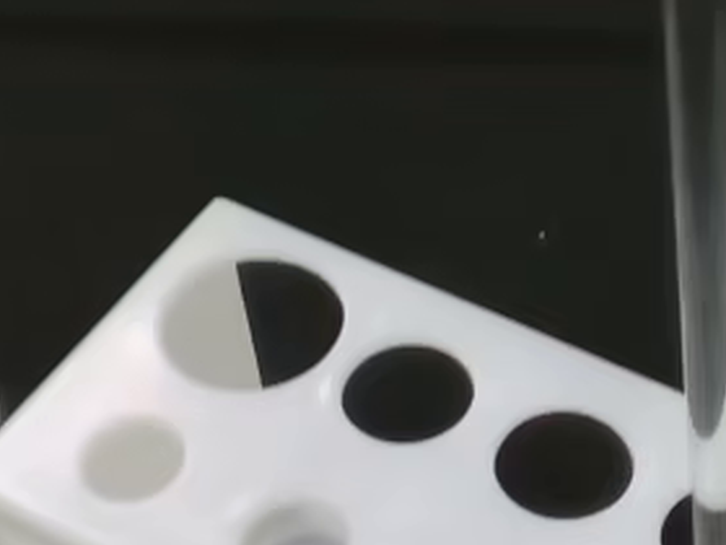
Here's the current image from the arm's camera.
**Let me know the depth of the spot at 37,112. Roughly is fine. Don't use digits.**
forty-four centimetres

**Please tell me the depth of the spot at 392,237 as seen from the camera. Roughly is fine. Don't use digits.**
forty centimetres

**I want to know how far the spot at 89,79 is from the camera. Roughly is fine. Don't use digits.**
forty-five centimetres

